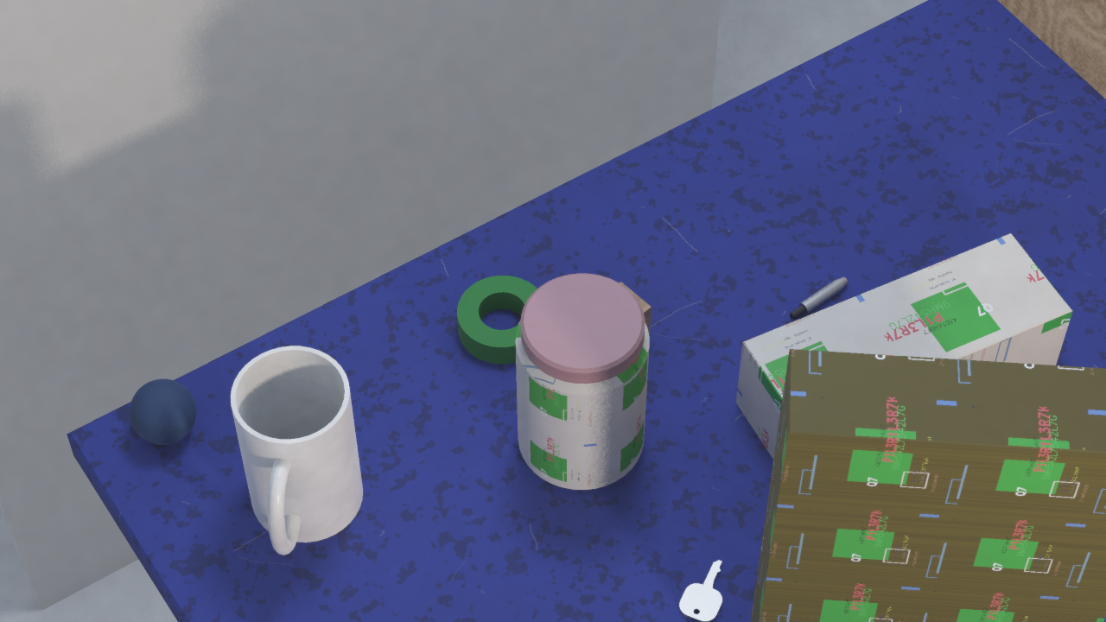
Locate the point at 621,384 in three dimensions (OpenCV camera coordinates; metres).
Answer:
(0.041, 0.045, 1.321)

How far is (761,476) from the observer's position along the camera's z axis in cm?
141.5

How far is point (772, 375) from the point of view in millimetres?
1378

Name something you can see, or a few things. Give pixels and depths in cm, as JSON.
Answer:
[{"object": "jar", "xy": [581, 381], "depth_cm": 131.1}, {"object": "key", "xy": [702, 599], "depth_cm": 135.6}]

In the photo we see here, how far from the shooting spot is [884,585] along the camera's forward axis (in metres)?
1.194

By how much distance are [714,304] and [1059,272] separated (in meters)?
0.242

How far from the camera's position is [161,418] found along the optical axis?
1399 millimetres

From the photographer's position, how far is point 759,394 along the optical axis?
55.14 inches

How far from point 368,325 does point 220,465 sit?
0.475ft

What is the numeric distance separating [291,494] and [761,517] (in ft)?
0.981

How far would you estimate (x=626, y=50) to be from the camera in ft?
6.811

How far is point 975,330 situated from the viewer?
4.590ft

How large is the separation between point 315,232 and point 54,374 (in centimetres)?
26.6

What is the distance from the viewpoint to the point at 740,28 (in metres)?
2.647

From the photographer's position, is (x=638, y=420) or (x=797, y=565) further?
(x=638, y=420)

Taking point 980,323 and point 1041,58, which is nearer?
point 980,323

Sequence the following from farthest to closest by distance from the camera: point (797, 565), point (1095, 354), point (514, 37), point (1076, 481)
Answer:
point (514, 37), point (1095, 354), point (797, 565), point (1076, 481)

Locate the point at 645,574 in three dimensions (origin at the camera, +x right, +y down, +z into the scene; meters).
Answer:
(0.058, 0.165, 1.371)
